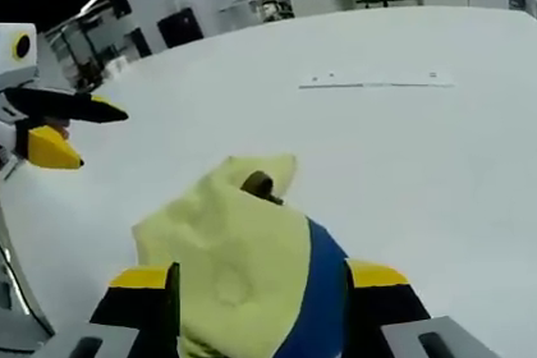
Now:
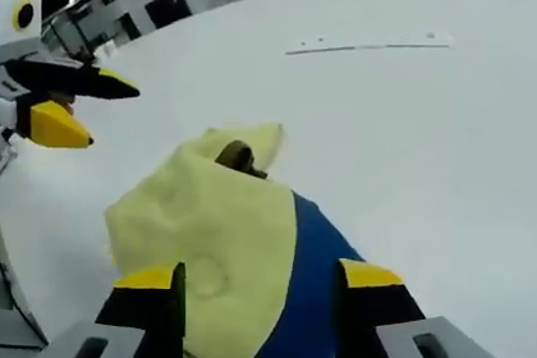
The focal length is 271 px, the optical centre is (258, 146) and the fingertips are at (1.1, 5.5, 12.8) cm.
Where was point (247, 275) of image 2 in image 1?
[267, 285]
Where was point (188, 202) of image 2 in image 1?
[217, 224]
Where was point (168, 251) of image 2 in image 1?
[198, 265]
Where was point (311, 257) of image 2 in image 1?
[322, 272]
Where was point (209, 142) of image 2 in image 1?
[234, 171]
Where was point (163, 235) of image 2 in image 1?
[193, 252]
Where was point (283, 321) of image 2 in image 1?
[299, 324]
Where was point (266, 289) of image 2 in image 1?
[284, 297]
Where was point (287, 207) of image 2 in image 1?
[301, 229]
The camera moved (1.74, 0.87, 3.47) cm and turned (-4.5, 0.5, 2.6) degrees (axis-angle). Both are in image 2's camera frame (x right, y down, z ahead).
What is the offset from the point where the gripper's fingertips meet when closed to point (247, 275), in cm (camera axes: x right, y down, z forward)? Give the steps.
Same point in image 1: (267, 285)
Lens distortion: too large to triangulate
Depth by eye ~ 15.7 cm
Right of the camera ~ -0.7 cm
Down from the camera ~ 8.2 cm
Offset = (right, down, depth) - fingertips = (-0.7, 8.2, 15.7) - (1.1, 5.5, 12.8) = (-1.8, 2.7, 2.9) cm
Between the fingers? no
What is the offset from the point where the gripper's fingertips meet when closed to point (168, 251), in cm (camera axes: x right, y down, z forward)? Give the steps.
Same point in image 1: (198, 265)
Lens distortion: too large to triangulate
Depth by eye ~ 17.5 cm
Right of the camera ~ -6.4 cm
Down from the camera ~ 7.5 cm
Offset = (right, down, depth) - fingertips = (-6.4, 7.5, 17.5) - (1.1, 5.5, 12.8) = (-7.5, 2.0, 4.7) cm
Between the fingers? no
